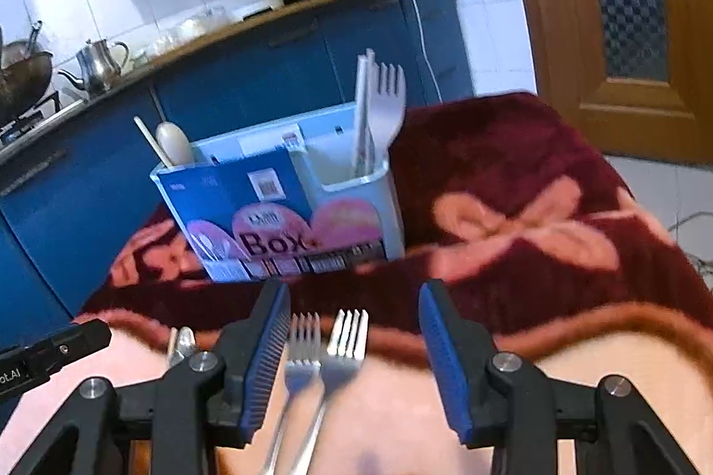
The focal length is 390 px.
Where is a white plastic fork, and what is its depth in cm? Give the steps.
Pixel: (388, 93)
Edge pixels: (380, 163), (391, 64)
Size in pixels = sqrt((391 - 380)^2 + (163 - 64)^2) = 100 px
True size ≈ 7.2 cm
Depth = focal length * true size / size in pixels = 390 * 7.2 / 100 = 28.1 cm
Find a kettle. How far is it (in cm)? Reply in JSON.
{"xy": [100, 73], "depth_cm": 87.8}
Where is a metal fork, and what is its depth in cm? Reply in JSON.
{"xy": [345, 352], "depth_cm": 22.8}
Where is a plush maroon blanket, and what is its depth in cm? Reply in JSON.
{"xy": [541, 247], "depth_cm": 25.3}
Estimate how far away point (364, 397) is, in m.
0.197
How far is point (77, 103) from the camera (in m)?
0.580
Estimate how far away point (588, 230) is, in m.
0.249
